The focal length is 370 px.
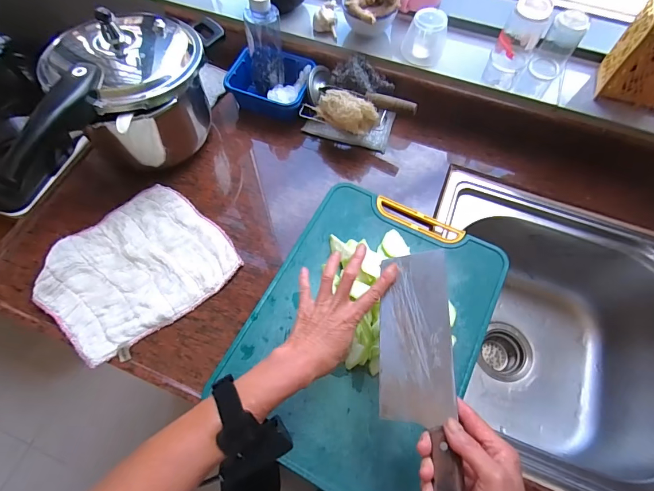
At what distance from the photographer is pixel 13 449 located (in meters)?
1.554

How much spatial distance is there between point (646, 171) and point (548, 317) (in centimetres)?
31.7

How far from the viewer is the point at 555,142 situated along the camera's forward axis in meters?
0.608

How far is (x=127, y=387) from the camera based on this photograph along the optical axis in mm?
1209

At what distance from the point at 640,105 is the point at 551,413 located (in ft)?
1.782

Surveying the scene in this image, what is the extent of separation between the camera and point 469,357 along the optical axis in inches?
19.64

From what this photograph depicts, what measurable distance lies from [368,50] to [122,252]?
0.556m

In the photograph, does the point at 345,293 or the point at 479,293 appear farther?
the point at 479,293

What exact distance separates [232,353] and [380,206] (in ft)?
1.042

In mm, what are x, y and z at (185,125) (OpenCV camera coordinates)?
(-235, -199, 615)

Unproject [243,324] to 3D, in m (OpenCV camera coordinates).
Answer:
(-0.117, 0.111, 0.517)

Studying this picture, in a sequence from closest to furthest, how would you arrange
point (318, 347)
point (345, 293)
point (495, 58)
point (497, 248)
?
point (318, 347)
point (345, 293)
point (497, 248)
point (495, 58)

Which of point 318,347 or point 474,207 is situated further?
point 474,207

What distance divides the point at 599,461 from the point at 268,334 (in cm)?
55.5

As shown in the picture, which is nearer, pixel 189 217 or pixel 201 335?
pixel 201 335

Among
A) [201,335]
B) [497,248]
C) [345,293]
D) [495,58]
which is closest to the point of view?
[345,293]

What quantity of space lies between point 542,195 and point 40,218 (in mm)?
843

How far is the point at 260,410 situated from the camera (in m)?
0.337

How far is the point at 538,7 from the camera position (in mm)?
554

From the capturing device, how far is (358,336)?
1.580 feet

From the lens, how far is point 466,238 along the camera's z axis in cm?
57.9

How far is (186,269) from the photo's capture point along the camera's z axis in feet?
1.816

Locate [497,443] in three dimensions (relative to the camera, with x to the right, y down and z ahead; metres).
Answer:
(0.147, 0.171, 0.320)
